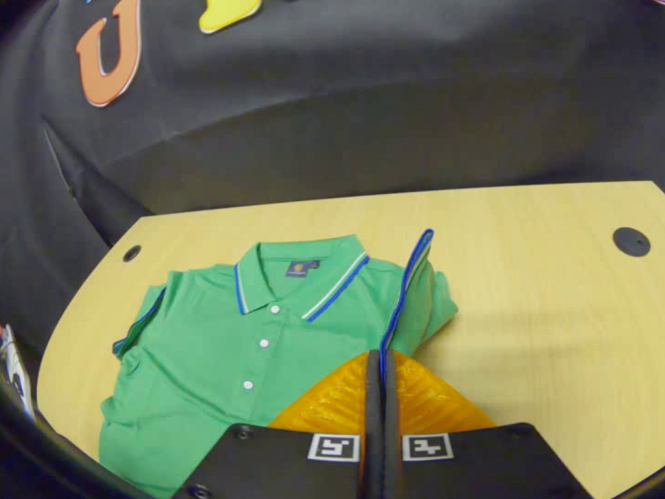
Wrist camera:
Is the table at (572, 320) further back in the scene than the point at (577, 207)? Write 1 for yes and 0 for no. 0
